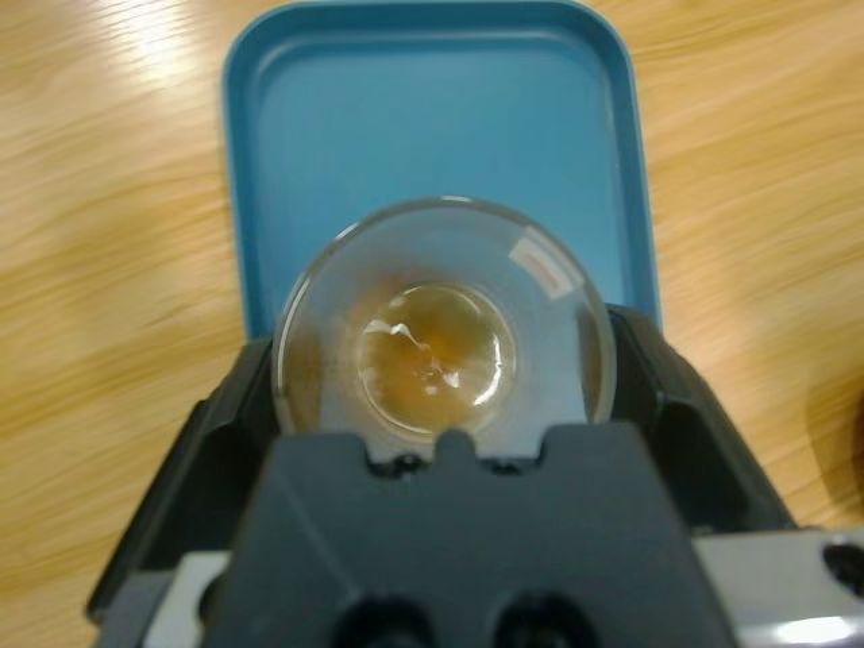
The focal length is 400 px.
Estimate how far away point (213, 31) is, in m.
0.172
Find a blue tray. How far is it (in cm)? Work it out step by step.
Position in the image: (365, 107)
Edge pixels: (229, 171), (641, 154)
Size in pixels = sqrt((641 - 229)^2 + (171 - 154)^2) = 412 px
Actual size ≈ 17.5 cm
Depth = focal length * actual size / size in pixels = 400 * 17.5 / 412 = 17.0 cm
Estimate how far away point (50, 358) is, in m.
0.164
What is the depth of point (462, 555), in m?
0.044
